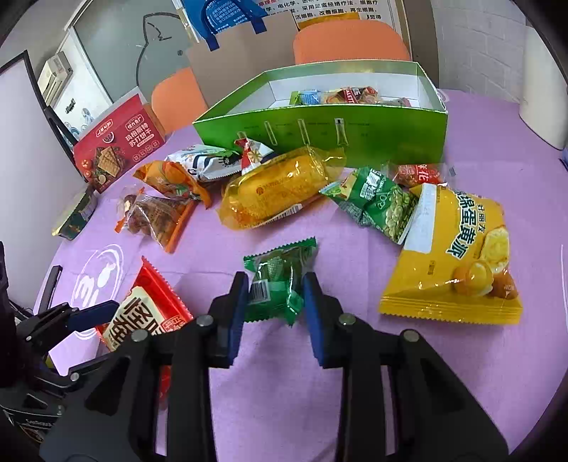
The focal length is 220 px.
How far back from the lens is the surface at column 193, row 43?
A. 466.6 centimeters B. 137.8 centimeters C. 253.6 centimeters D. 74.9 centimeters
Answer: D
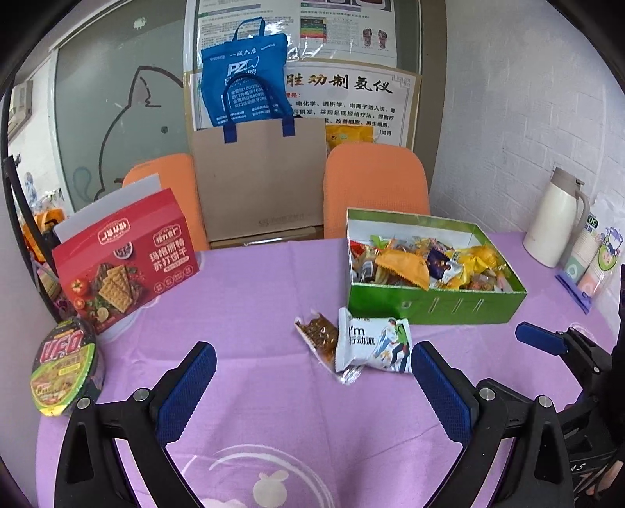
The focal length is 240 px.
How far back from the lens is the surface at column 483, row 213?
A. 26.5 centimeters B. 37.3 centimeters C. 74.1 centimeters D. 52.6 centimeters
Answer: C
